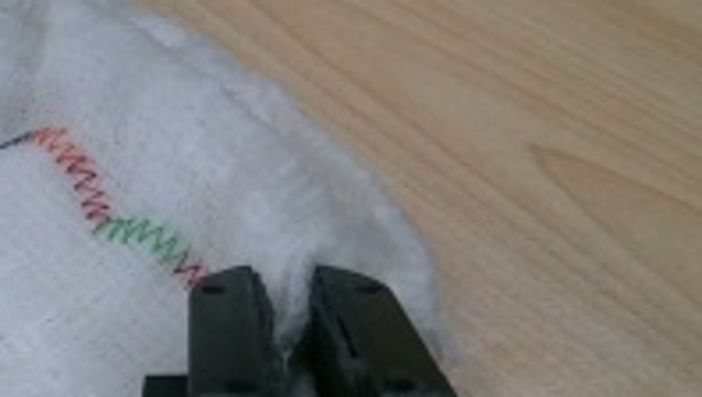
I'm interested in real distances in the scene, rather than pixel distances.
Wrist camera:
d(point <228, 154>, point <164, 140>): 1 centimeter
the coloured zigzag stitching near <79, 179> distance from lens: 10 centimeters
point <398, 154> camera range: 14 centimeters
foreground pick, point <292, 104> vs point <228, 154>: Point <228, 154>
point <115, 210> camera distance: 10 centimeters
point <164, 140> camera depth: 10 centimeters
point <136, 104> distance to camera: 11 centimeters
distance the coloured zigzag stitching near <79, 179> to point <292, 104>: 4 centimeters
